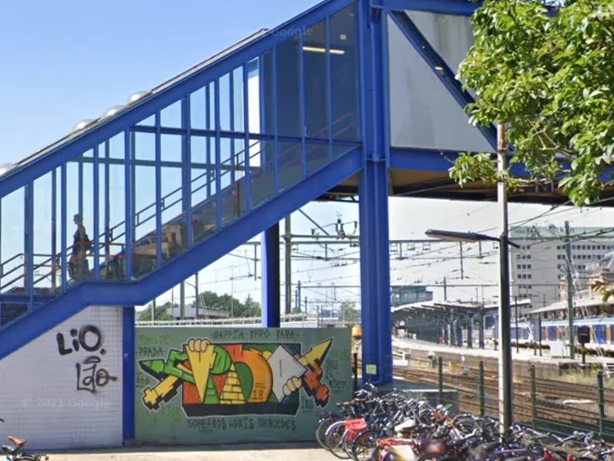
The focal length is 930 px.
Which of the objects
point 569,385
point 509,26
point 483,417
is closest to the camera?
point 509,26

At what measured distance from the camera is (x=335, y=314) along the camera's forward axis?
78.8 metres

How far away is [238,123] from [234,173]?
3.81ft

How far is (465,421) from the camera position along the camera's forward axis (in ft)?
48.4

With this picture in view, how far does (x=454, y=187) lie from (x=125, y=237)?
10473 millimetres

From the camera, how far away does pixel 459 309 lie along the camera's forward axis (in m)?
72.2

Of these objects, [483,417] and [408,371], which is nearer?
[483,417]

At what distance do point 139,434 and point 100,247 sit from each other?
12.7ft

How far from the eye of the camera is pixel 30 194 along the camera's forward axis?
60.9 ft

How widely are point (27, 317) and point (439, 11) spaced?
12.1m

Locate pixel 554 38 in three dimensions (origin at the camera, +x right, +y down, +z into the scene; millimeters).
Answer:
(2569, -1987, 9569)

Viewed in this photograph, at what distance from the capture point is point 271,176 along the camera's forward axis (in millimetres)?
20751

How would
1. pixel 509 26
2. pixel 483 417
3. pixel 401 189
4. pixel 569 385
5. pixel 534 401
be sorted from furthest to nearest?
pixel 569 385 → pixel 401 189 → pixel 534 401 → pixel 483 417 → pixel 509 26

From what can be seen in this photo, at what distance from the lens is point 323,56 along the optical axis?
21858 mm

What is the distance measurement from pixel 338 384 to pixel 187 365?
3.38 meters

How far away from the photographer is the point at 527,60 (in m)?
9.85

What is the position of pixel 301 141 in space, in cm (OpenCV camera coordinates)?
(-13, -203, 2126)

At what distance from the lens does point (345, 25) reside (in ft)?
72.5

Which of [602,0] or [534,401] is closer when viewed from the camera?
[602,0]

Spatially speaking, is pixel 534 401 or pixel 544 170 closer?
pixel 544 170

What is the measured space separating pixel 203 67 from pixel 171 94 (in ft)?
3.11

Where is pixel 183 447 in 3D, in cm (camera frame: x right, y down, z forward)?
(-248, 437, 1882)

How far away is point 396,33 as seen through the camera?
22.4 metres
